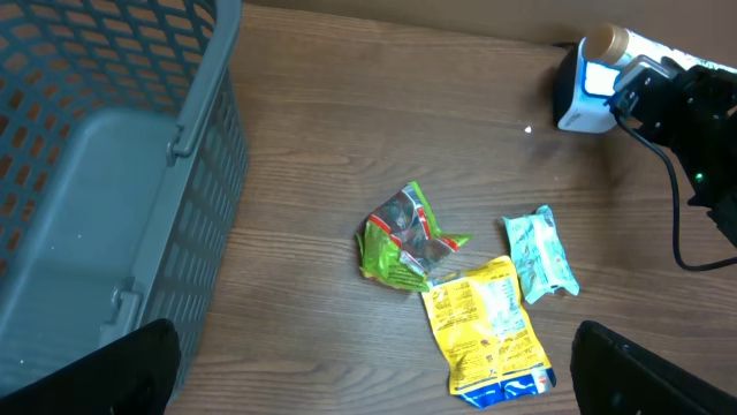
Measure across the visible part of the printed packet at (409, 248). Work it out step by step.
Physical size ≈ 10.5 cm
Edges: (372, 212), (431, 269)
Apparent size = sqrt((431 - 372)^2 + (269 - 212)^2) = 82 px
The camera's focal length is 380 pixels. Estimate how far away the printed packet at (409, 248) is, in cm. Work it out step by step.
Depth = focal length * physical size / apparent size = 380 * 10.5 / 82 = 48.7 cm
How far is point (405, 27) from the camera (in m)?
0.629
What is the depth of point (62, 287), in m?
0.446
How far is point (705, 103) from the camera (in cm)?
41.3
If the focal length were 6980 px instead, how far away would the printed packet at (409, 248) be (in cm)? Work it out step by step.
Depth = focal length * physical size / apparent size = 6980 * 10.5 / 82 = 893.8 cm
